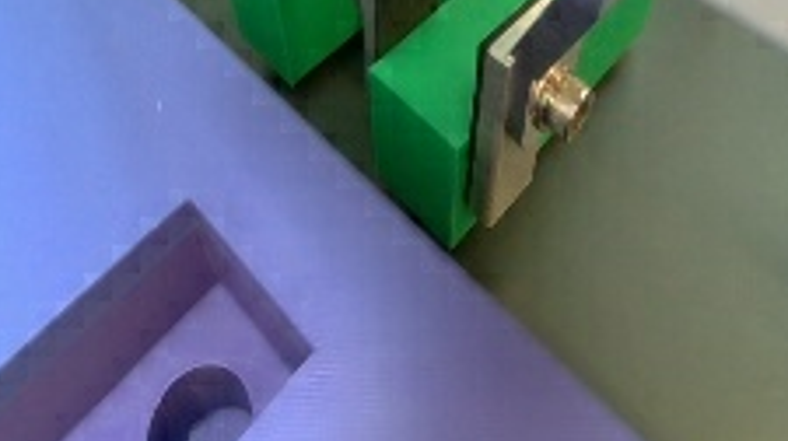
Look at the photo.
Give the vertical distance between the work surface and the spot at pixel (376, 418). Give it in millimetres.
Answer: Around 54 mm
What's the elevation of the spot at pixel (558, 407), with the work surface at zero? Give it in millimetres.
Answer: Around 54 mm
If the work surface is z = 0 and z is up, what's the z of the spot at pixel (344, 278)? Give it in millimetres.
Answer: Around 54 mm
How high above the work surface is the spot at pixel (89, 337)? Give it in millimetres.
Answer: Around 46 mm
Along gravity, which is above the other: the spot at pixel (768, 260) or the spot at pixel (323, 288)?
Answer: The spot at pixel (323, 288)
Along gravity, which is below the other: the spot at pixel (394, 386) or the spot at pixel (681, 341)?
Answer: The spot at pixel (681, 341)
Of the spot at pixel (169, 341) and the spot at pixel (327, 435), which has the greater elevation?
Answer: The spot at pixel (327, 435)
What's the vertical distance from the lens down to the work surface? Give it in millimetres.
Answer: Around 128 mm
